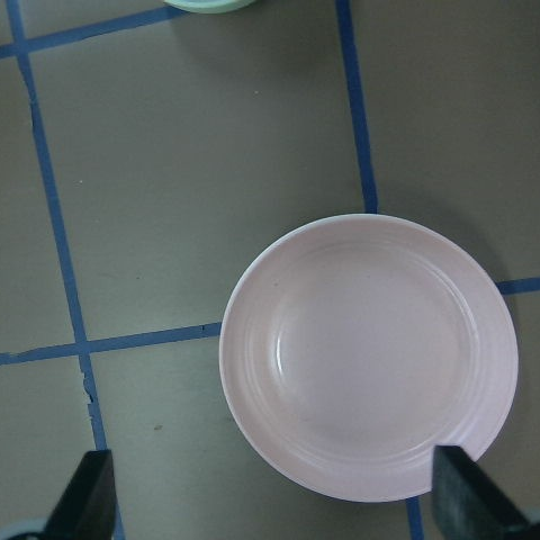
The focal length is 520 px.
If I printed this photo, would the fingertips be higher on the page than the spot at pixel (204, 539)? yes
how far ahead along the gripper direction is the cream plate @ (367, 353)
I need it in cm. 23.0
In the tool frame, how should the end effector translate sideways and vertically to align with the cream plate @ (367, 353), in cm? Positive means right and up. [8.9, -3.0]
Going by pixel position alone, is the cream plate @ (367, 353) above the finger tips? yes
